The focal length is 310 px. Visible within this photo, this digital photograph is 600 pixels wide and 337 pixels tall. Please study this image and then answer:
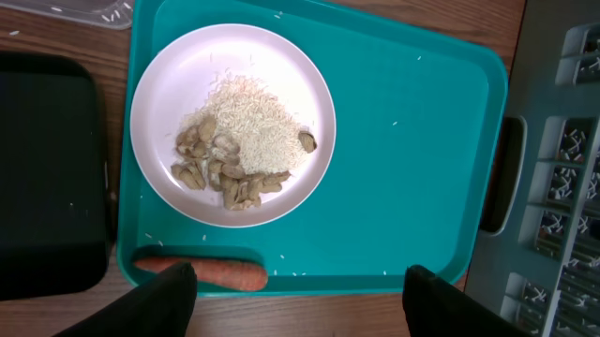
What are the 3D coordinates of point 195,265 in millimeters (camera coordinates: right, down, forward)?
(-102, 93, 293)

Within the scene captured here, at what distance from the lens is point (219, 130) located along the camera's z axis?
277mm

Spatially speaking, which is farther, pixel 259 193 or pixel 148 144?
pixel 259 193

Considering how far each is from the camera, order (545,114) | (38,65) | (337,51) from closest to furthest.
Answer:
(38,65) < (337,51) < (545,114)

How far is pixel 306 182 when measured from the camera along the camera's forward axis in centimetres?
31.5

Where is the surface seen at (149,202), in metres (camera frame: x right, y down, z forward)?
(-0.142, 0.031, 0.285)

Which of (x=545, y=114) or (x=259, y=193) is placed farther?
(x=545, y=114)

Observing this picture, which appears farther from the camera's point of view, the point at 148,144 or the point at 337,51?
the point at 337,51

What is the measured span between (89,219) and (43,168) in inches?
2.21

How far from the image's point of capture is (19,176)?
25.4cm

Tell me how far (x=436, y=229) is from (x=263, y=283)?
8.97 inches

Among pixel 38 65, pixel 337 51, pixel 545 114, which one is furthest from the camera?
pixel 545 114

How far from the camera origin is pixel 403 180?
1.186 ft

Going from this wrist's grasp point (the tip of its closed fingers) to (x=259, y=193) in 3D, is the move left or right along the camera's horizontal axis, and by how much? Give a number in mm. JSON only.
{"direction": "left", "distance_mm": 40}

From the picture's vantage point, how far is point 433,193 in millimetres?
378

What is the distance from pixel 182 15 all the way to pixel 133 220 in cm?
19.2

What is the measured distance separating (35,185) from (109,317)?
0.903 ft

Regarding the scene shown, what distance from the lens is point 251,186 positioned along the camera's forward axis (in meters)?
0.295

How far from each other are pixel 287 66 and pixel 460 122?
0.227m

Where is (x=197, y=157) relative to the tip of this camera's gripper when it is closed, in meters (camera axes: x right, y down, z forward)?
(-0.093, -0.044, 0.181)

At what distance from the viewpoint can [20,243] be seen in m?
0.261

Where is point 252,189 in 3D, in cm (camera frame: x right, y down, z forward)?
(-4.7, 2.0, 29.6)

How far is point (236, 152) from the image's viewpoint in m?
0.280

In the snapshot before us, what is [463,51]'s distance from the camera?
0.347 m

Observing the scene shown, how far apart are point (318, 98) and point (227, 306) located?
241 mm

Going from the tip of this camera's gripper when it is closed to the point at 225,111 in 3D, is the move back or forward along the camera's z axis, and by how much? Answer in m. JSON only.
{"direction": "forward", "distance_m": 0.185}

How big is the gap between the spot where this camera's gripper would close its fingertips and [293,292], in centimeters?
25.8
